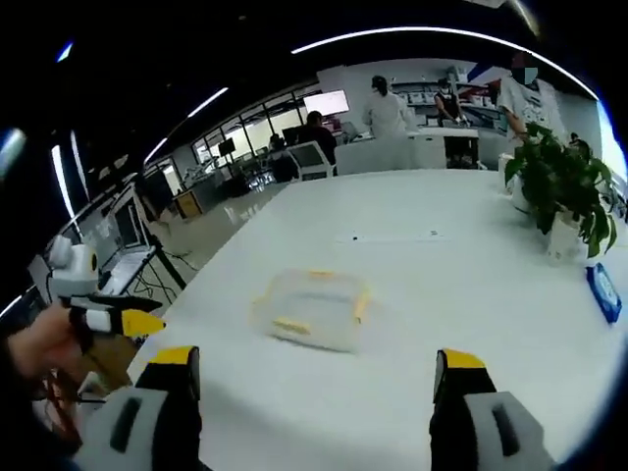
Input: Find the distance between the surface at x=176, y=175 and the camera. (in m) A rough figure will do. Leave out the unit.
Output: 5.1
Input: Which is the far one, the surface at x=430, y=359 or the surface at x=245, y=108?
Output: surface at x=245, y=108
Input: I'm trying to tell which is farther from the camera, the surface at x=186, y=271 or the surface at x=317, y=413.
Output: surface at x=186, y=271
